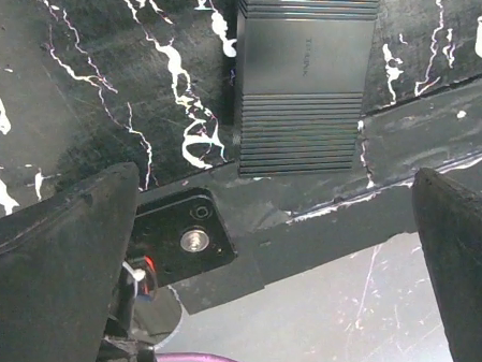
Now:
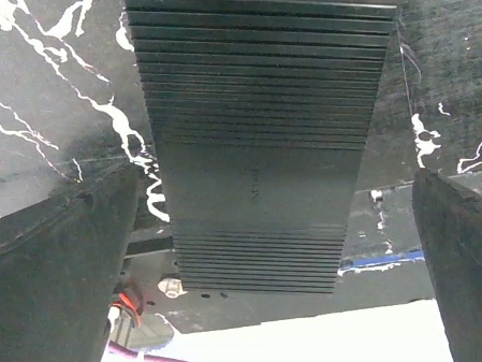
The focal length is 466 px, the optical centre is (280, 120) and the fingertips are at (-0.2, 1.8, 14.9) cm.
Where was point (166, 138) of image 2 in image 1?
[254, 14]
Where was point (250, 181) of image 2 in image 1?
[305, 50]
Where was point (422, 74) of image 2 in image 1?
[388, 11]
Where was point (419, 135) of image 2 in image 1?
[388, 63]
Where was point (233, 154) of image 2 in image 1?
[297, 25]
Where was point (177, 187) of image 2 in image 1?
[257, 60]
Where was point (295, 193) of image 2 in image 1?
[333, 59]
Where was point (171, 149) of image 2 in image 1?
[259, 24]
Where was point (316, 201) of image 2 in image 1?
[347, 68]
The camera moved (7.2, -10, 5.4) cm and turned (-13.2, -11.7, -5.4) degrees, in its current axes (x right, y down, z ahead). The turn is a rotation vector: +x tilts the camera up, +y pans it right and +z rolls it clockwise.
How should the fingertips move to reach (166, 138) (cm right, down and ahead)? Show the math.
Match in image 1: (254, 14)
Lens distortion: small
Corrected for the turn = (254, 14) rotated by (13.2, 11.7, 5.4) degrees = (369, -107)
Shift in y = -107 - 138 = -245 px
Pixels from centre = -107 - 120 = -227 px
Depth = (focal length × move down - pixels from centre × move ahead) / shift = (466 × (-10) - (-227) × 5.4) / (-245) = (-4660 - (-1225.8)) / (-245) = -3434.2 / (-245) = 14.0 cm
Right of the camera = (x - centre x) × depth / focal length = (166 - 280) × 14.0 / 466 = -3.4 cm
Down from the camera = (y - centre y) × depth / focal length = (138 - 120) × 14.0 / 466 = 0.5 cm
Offset = (right, down, depth) - fingertips = (-3.4, 0.5, 14.0) - (-0.2, 1.8, 14.9) = (-3.2, -1.3, -0.9) cm
Between the fingers? maybe
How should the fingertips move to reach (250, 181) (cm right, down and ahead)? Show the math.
Match in image 1: (305, 50)
Lens distortion: small
Corrected for the turn = (305, 50) rotated by (13.2, 11.7, 5.4) degrees = (421, -63)
Shift in y = -63 - 181 = -244 px
Pixels from centre = -63 - 120 = -183 px
Depth = (focal length × move down - pixels from centre × move ahead) / shift = (466 × (-10) - (-183) × 5.4) / (-244) = (-4660 - (-988.2)) / (-244) = -3671.8 / (-244) = 15.0 cm
Right of the camera = (x - centre x) × depth / focal length = (250 - 280) × 15.0 / 466 = -1.0 cm
Down from the camera = (y - centre y) × depth / focal length = (181 - 120) × 15.0 / 466 = 2.0 cm
Offset = (right, down, depth) - fingertips = (-1.0, 2.0, 15.0) - (-0.2, 1.8, 14.9) = (-0.8, 0.2, 0.1) cm
Between the fingers? yes
